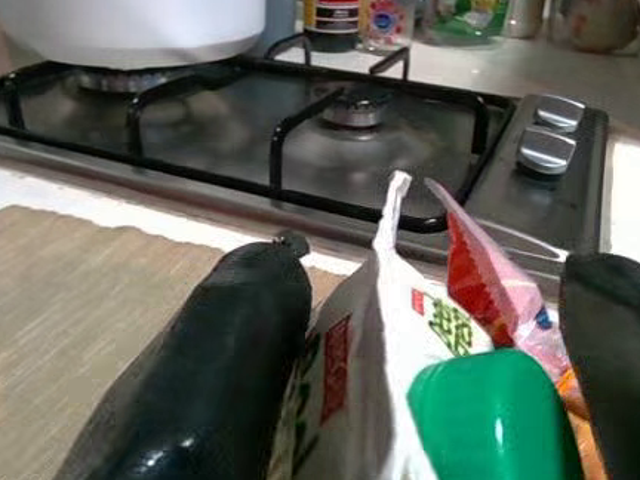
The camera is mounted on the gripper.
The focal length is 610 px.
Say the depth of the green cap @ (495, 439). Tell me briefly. From the lens, the green cap @ (495, 439) is about 2.6 inches away.
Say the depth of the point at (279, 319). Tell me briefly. From the lens, the point at (279, 319) is about 3.2 inches away.
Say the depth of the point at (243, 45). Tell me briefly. From the lens, the point at (243, 45) is about 16.0 inches away.
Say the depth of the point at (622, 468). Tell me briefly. From the lens, the point at (622, 468) is about 2.9 inches away.
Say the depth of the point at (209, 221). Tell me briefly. From the lens, the point at (209, 221) is about 12.8 inches away.
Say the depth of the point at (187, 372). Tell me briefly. From the lens, the point at (187, 372) is about 2.5 inches away.
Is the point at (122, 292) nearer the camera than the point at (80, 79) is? yes
